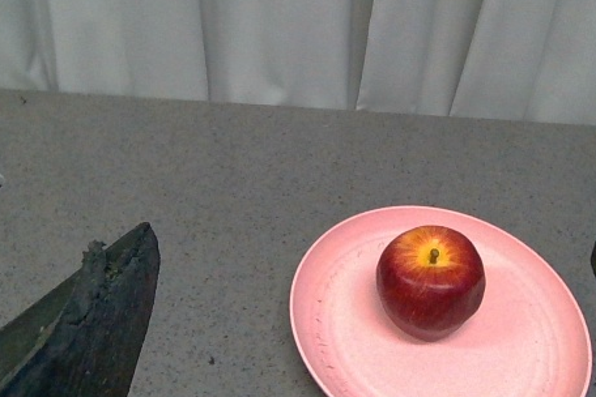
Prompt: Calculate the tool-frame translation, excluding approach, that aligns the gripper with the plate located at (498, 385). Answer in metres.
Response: To center the plate located at (498, 385) on the tool axis, the gripper moves 0.116 m to the right and 0.268 m down.

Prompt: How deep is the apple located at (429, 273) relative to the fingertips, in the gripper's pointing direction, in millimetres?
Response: Something like 195 mm.

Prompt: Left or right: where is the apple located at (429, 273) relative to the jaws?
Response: From what I can see, right.

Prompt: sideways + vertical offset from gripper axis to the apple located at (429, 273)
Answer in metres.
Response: The alignment correction needed for the apple located at (429, 273) in the end effector's frame is 0.066 m to the right and 0.196 m down.

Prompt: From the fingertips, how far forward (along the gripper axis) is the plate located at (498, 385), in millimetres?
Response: 156 mm.

